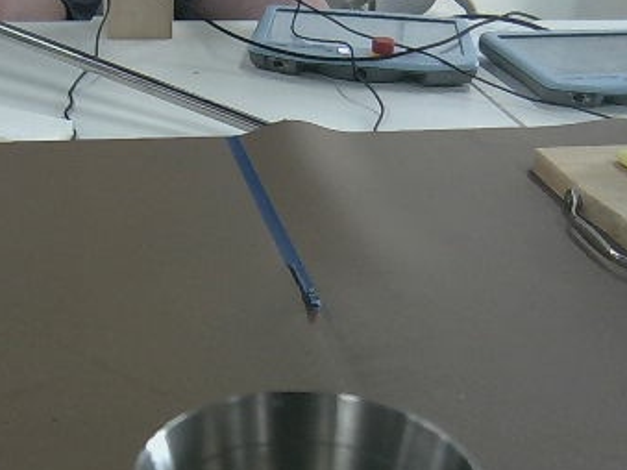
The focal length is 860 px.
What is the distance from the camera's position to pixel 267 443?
0.613 feet

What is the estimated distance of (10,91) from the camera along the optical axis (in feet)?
3.295

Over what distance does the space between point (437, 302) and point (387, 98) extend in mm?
632

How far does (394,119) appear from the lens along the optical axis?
103.3cm

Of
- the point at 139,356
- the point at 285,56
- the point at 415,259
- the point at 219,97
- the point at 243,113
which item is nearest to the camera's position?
the point at 139,356

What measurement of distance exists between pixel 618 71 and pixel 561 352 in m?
0.791

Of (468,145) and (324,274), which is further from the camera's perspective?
(468,145)

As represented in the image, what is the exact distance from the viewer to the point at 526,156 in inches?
27.16

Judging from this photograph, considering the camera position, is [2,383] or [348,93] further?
[348,93]

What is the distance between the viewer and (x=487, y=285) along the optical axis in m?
0.514

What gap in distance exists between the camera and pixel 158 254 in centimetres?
51.0

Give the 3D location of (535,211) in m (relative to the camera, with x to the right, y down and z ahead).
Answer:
(0.150, -0.015, 0.607)

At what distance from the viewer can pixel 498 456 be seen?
1.263 feet

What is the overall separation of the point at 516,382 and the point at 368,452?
26.7 cm

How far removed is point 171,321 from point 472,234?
21.9 centimetres

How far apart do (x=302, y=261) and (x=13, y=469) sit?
225 mm

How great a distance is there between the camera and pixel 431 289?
1.654ft

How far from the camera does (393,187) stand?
619mm

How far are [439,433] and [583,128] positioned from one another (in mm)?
614

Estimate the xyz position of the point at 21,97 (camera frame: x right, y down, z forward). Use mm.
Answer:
(-339, -161, 990)

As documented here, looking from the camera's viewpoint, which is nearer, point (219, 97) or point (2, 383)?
point (2, 383)

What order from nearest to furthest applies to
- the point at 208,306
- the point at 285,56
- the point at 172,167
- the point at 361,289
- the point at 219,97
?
the point at 208,306, the point at 361,289, the point at 172,167, the point at 219,97, the point at 285,56

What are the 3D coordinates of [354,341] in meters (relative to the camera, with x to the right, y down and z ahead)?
(0.021, 0.056, 0.452)
